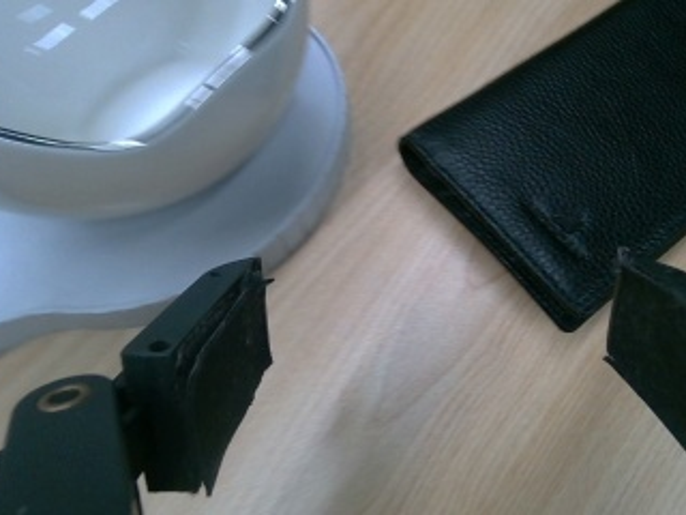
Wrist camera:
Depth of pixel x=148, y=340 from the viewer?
7.1 cm
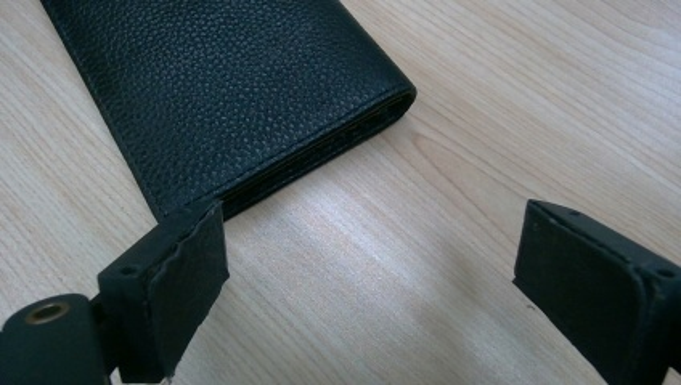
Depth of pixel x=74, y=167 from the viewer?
11.5 cm
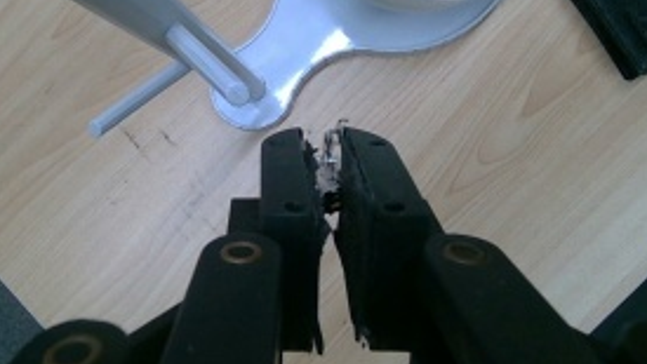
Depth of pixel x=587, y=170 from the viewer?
35.6 cm
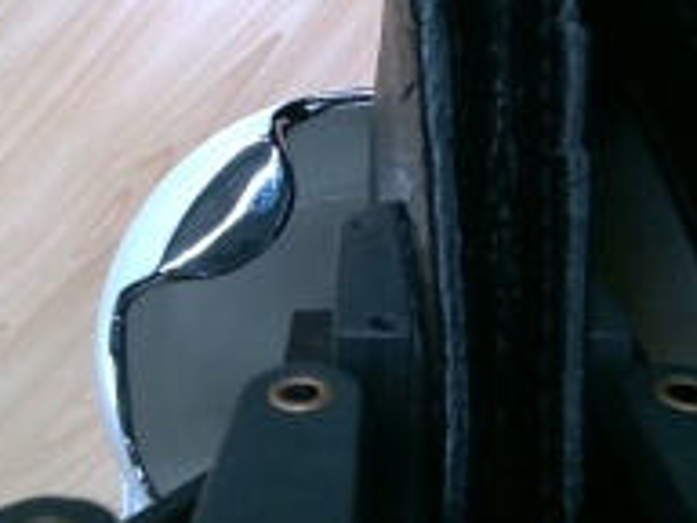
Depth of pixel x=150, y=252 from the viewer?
18.6 cm
